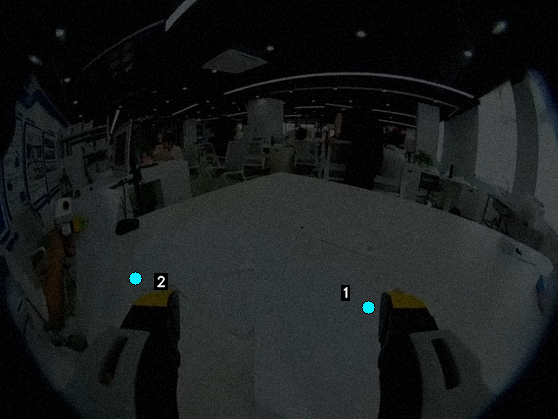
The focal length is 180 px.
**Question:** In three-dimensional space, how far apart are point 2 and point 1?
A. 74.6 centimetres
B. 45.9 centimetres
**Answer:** B. 45.9 centimetres

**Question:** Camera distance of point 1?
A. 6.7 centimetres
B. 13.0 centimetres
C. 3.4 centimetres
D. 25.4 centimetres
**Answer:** D. 25.4 centimetres

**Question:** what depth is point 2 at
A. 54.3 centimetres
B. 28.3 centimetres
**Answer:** B. 28.3 centimetres

